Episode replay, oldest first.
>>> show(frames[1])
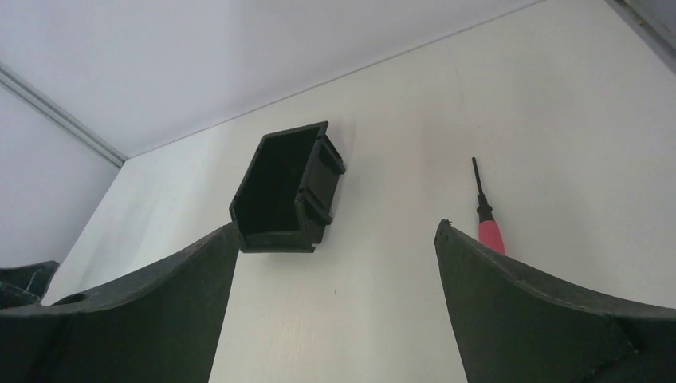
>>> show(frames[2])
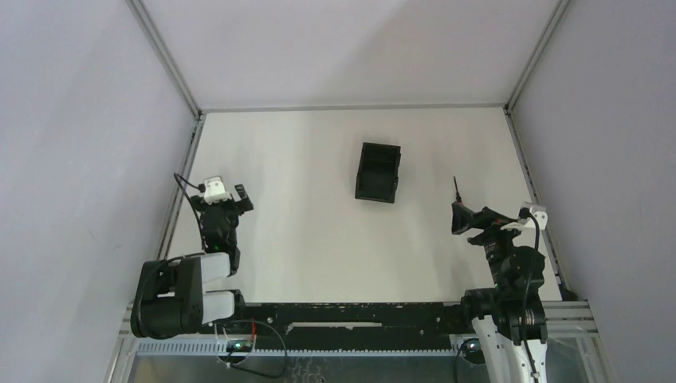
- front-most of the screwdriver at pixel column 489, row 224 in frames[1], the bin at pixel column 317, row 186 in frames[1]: the screwdriver
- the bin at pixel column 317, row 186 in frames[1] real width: 13.4 cm
